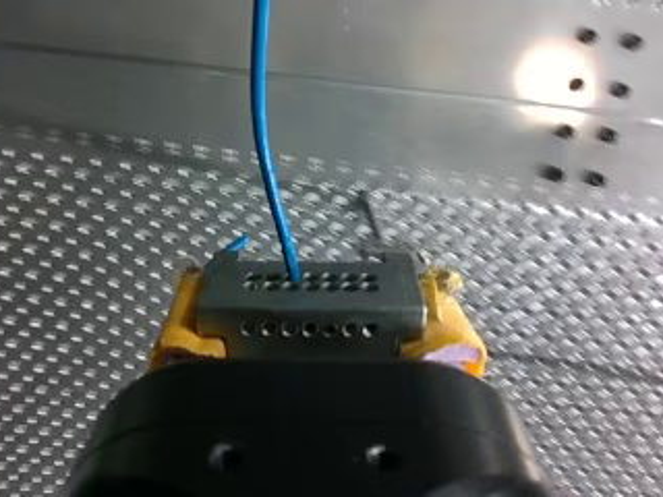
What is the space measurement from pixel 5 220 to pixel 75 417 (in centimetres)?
17.4

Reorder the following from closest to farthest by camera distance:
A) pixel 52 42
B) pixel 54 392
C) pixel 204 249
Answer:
pixel 52 42 < pixel 204 249 < pixel 54 392

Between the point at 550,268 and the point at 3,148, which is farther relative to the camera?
the point at 550,268

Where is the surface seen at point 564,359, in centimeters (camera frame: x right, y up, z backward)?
(18.6, -8.9, -50.2)

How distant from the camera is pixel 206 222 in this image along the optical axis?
457 mm

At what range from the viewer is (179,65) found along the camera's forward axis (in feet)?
1.372

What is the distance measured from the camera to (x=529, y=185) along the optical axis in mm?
454

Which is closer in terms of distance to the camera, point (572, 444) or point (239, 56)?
point (239, 56)

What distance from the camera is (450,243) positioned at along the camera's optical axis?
18.39 inches

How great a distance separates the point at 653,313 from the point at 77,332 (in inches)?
17.68

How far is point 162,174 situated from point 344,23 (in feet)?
0.534

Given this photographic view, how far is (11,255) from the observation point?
18.17 inches

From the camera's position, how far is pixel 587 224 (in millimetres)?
465

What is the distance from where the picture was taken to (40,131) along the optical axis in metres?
0.430

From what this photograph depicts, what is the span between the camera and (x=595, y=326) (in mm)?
493

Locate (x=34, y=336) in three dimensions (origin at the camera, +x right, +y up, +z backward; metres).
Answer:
(-0.235, -0.069, -0.486)

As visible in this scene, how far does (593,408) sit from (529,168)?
214 millimetres
